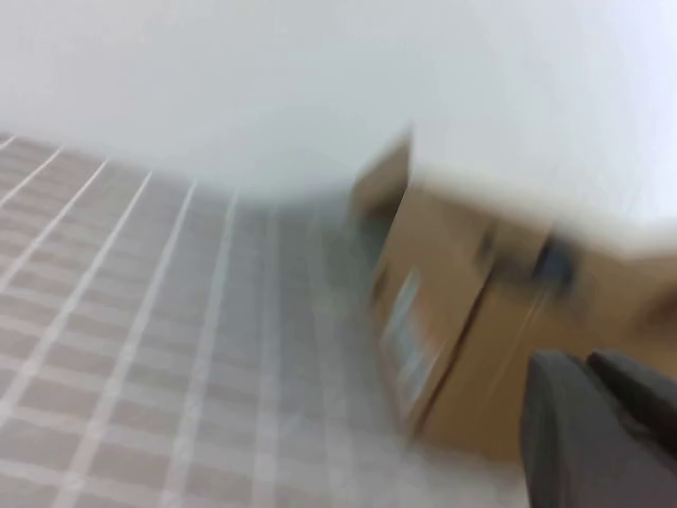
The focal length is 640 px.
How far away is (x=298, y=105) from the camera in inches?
28.64

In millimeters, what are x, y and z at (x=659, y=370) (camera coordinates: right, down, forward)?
(214, 68, 426)

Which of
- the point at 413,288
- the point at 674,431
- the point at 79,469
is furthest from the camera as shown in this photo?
the point at 413,288

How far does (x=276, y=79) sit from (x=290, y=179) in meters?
0.116

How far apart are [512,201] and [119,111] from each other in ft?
1.563

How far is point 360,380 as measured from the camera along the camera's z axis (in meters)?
0.487

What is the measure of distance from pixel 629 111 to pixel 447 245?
0.440 metres

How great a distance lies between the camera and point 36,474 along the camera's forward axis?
312 mm

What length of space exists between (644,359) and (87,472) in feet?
1.122

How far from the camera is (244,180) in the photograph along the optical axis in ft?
2.496

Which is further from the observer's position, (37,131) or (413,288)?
(37,131)

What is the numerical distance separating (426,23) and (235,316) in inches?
15.78

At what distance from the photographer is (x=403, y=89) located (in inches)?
28.76

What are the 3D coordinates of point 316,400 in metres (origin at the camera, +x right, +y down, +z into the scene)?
(-0.013, 0.092, 0.445)

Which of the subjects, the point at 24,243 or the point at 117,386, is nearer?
the point at 117,386

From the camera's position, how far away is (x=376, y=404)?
1.524ft

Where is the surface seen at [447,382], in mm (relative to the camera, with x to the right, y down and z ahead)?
(73, 74, 414)

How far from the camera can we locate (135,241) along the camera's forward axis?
57.2 cm

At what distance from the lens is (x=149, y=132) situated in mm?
726

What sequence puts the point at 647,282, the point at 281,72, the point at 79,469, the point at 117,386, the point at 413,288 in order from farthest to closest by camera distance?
the point at 281,72
the point at 647,282
the point at 413,288
the point at 117,386
the point at 79,469

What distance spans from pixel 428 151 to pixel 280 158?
17.6cm

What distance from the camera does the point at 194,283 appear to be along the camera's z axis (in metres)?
0.537

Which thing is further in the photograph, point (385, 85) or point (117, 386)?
point (385, 85)
